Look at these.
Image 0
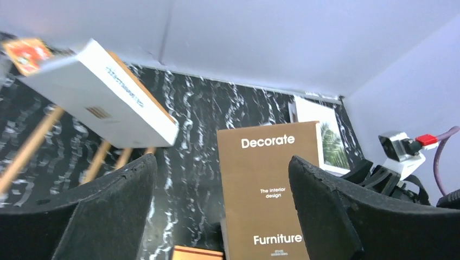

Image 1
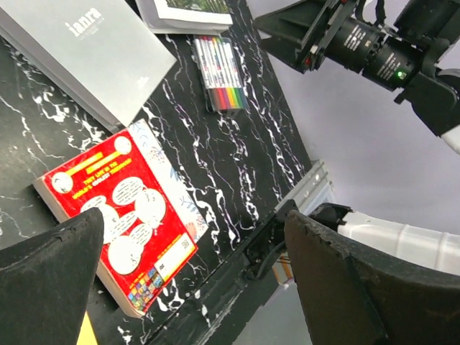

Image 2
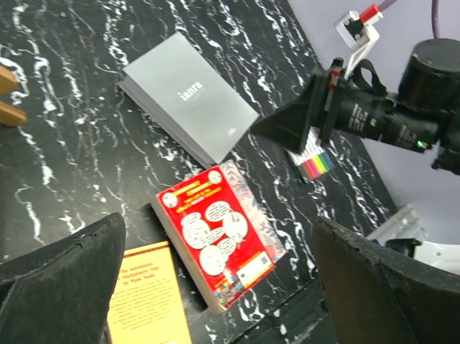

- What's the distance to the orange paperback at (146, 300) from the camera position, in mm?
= 436
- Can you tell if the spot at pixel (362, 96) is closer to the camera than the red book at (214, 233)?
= yep
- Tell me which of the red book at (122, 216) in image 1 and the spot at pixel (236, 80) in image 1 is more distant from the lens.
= spot at pixel (236, 80) in image 1
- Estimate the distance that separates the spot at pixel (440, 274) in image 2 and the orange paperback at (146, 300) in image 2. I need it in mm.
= 426
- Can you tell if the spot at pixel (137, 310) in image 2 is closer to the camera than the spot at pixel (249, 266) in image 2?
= yep
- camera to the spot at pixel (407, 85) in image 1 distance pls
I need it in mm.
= 398
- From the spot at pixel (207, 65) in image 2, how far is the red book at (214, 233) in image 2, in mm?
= 322
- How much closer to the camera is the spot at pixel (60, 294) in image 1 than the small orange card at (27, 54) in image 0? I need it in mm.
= 471
